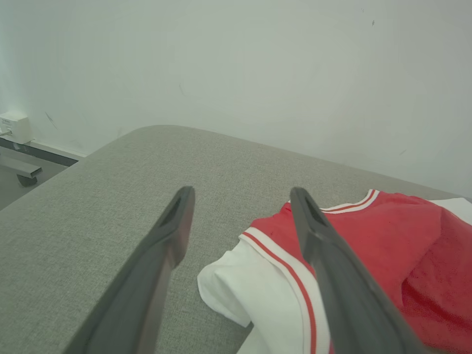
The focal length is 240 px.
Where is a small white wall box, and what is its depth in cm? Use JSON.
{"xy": [14, 121], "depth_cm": 75.7}
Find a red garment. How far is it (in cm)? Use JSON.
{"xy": [463, 284], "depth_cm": 19.7}
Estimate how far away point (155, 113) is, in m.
0.674
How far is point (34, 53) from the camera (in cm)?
66.4
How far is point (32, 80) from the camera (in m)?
0.709
